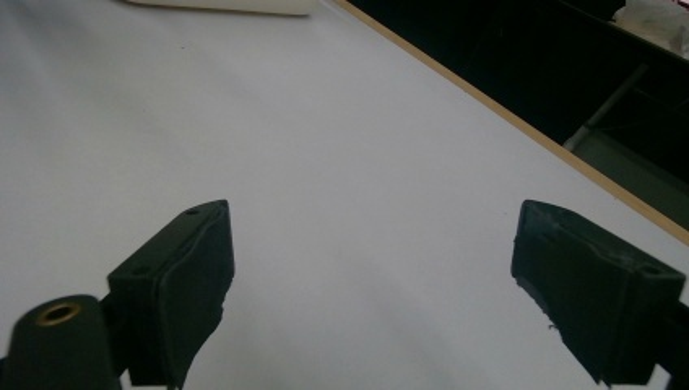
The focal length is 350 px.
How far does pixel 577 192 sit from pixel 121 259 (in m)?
0.38

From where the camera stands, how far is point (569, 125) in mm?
1505

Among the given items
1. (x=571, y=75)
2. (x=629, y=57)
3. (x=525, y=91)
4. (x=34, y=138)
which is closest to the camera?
(x=34, y=138)

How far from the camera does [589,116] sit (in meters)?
1.44

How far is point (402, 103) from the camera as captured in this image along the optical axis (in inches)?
14.16

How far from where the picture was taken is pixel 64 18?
0.900ft

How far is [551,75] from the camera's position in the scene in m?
1.46

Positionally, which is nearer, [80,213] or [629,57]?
[80,213]

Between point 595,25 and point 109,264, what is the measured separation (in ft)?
3.86

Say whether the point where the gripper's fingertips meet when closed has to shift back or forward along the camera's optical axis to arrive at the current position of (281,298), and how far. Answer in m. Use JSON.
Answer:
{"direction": "forward", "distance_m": 0.052}

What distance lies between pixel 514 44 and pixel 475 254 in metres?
1.55

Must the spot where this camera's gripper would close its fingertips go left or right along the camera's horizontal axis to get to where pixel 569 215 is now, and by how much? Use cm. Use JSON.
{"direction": "right", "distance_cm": 4.6}

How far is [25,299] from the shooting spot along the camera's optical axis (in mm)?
131

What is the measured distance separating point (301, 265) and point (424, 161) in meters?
0.15

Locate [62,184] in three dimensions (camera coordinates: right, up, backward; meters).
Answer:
(-0.136, 0.005, -0.170)

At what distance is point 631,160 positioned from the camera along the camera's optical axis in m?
1.42

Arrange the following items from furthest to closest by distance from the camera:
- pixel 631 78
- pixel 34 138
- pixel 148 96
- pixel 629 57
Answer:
pixel 631 78 > pixel 629 57 > pixel 148 96 > pixel 34 138

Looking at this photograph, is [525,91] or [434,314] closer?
[434,314]

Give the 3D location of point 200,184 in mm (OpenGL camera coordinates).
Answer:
(-80, 6, -198)

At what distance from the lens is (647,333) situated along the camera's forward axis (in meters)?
0.07

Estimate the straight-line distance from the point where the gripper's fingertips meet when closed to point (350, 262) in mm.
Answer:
86

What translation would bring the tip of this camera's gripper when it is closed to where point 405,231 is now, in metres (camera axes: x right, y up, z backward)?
(0.030, -0.017, -0.112)

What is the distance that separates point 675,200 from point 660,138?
0.25 metres

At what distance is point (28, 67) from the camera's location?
0.726ft

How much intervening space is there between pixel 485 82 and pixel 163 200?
163.0cm

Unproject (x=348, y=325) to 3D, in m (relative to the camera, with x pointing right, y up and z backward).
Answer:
(0.002, -0.061, -0.165)
